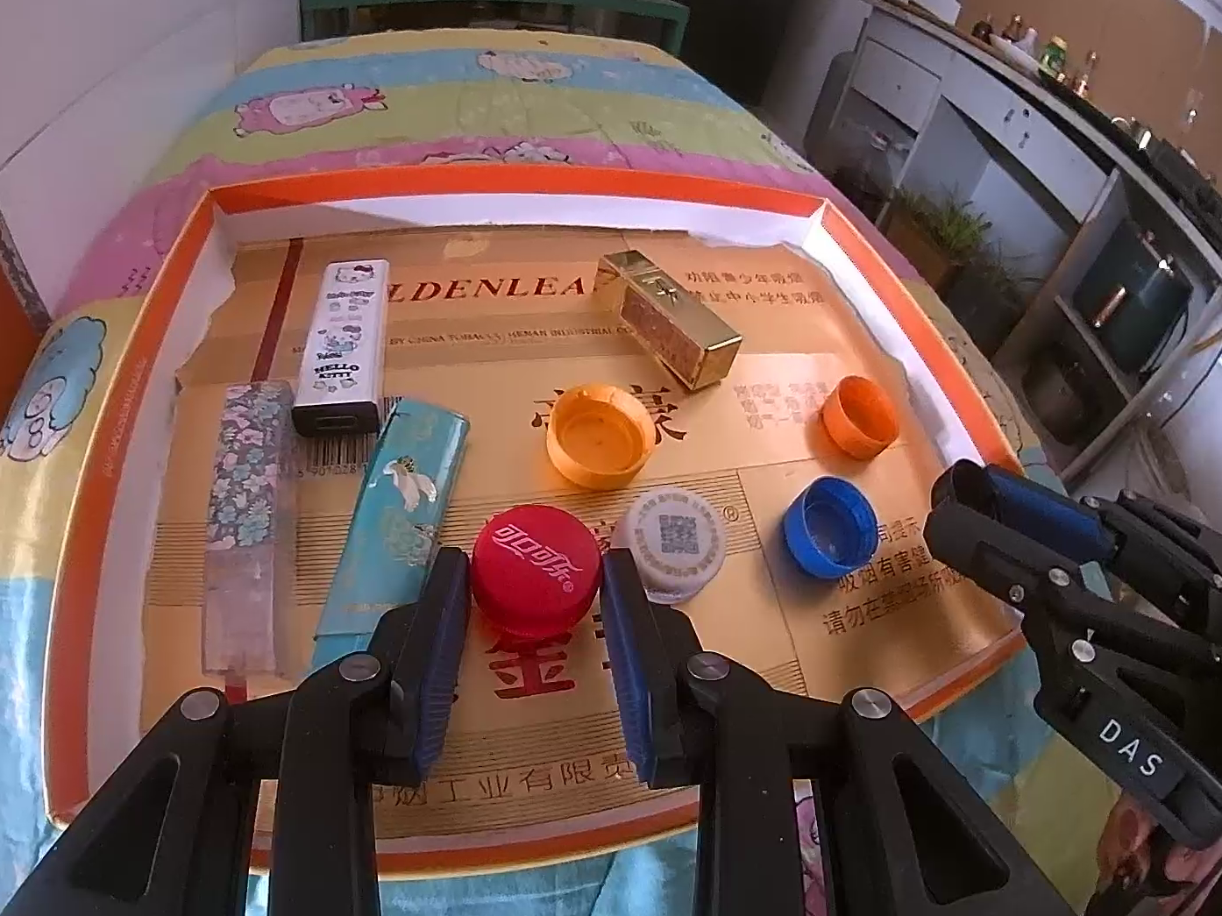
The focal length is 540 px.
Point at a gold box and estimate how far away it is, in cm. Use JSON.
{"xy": [672, 328], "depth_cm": 17.4}
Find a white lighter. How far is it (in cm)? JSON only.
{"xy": [344, 345], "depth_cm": 15.7}
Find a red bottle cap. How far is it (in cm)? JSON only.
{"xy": [536, 569], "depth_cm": 11.6}
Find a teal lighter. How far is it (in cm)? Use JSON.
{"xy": [396, 516], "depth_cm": 12.8}
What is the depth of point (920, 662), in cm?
12.9
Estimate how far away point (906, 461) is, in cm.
17.7
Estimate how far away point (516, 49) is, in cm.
46.1
